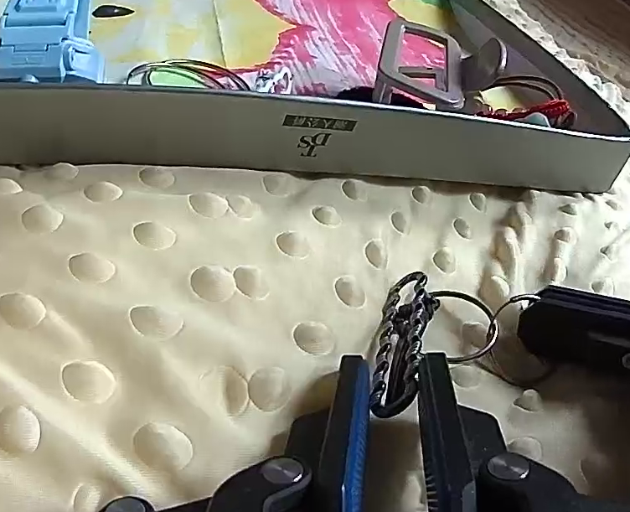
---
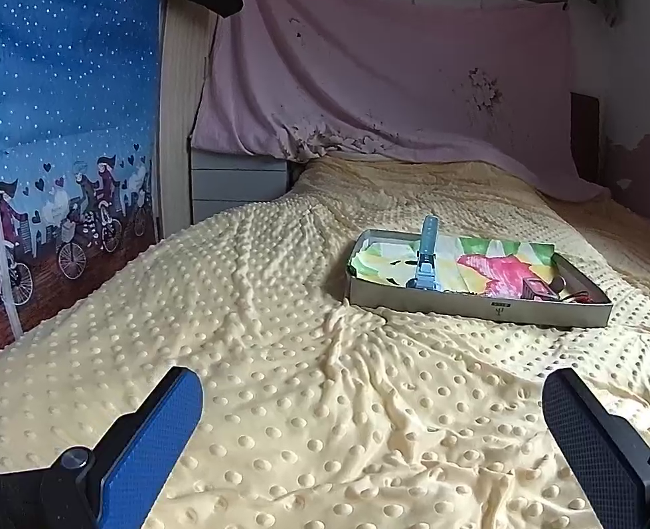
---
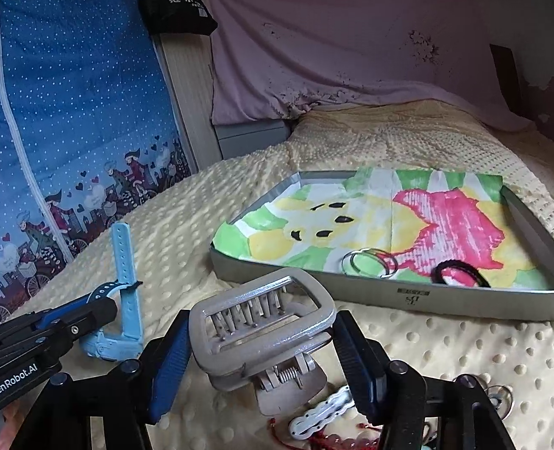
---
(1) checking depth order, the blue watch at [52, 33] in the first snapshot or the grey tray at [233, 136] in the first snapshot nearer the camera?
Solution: blue watch
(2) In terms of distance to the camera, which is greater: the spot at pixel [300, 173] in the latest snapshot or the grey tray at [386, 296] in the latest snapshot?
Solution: spot at pixel [300, 173] in the latest snapshot
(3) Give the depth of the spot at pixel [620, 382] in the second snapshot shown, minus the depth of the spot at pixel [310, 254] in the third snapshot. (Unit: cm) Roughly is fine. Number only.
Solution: 6
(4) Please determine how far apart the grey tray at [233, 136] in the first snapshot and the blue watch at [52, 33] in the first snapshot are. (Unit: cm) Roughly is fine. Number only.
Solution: 7
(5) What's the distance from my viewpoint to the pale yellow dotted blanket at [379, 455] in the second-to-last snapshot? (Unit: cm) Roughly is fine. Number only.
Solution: 26
